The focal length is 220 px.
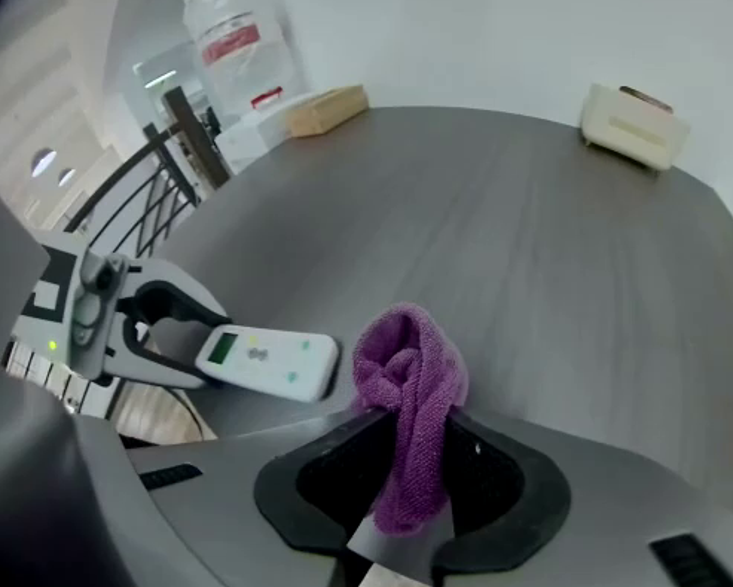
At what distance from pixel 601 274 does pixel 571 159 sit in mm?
270

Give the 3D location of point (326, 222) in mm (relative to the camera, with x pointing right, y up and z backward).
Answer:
(-53, 91, -285)

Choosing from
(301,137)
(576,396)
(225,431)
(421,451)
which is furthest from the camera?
(301,137)

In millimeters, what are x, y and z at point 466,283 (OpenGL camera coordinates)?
(85, 9, -179)

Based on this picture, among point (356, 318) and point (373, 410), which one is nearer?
point (373, 410)

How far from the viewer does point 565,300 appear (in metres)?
0.141

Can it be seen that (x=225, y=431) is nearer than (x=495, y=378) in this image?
No

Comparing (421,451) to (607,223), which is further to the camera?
(607,223)

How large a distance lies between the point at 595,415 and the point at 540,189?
272mm

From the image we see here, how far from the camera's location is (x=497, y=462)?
53 millimetres

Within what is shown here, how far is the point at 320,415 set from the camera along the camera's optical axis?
152mm

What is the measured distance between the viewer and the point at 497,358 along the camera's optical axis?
0.137m

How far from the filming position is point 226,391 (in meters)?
0.186

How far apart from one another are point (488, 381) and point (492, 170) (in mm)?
296

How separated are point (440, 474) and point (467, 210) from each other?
0.248 m

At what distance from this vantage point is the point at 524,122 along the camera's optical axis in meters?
0.361

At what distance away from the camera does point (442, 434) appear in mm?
82

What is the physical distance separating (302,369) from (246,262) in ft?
0.646

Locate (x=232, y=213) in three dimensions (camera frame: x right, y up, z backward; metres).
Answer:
(-0.259, 0.151, -0.401)

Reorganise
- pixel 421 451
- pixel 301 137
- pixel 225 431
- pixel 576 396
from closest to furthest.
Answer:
pixel 421 451 → pixel 576 396 → pixel 225 431 → pixel 301 137

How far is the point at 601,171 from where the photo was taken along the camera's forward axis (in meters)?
0.218

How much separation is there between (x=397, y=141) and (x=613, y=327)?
45.6 cm

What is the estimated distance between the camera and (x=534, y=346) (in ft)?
0.432
